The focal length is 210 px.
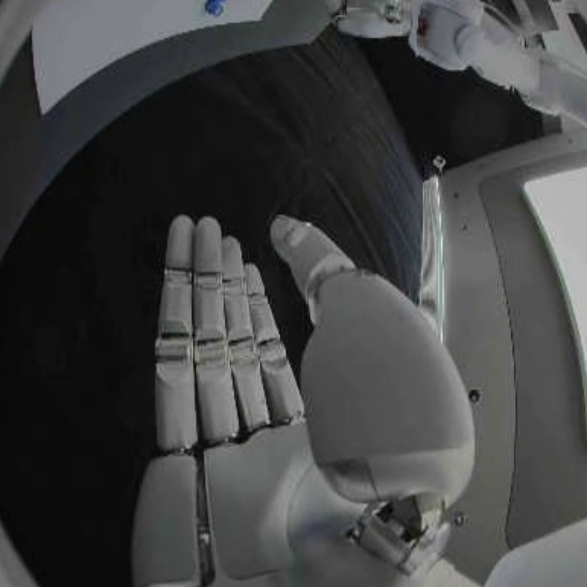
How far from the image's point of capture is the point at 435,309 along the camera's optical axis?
138.4 cm

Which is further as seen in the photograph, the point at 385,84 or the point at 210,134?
the point at 385,84

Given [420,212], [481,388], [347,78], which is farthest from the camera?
[420,212]

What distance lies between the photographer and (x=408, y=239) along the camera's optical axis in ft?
5.047

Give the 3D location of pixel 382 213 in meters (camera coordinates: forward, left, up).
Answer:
(1.281, -0.604, 0.445)

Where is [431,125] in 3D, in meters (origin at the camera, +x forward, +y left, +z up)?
(1.944, -1.736, 1.775)

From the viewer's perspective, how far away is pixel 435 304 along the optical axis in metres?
1.404

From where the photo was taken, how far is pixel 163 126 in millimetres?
488

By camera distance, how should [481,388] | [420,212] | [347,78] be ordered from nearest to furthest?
[481,388], [347,78], [420,212]

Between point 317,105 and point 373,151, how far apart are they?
23.68 inches

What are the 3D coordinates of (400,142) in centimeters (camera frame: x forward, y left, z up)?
(192.0, -120.6, 141.7)

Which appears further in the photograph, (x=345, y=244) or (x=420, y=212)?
(x=420, y=212)

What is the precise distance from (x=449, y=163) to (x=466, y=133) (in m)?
0.437

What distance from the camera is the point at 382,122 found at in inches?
64.59

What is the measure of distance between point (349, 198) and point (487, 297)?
125.6 cm

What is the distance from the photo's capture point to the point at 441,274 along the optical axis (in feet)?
5.042

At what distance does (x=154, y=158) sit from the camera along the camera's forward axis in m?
0.471

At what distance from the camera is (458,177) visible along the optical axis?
1919 millimetres

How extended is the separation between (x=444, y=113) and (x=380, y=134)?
1261 mm

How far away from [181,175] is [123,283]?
0.308 meters

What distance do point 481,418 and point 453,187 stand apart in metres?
2.146

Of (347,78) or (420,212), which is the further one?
(420,212)

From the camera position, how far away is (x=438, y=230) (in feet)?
5.856
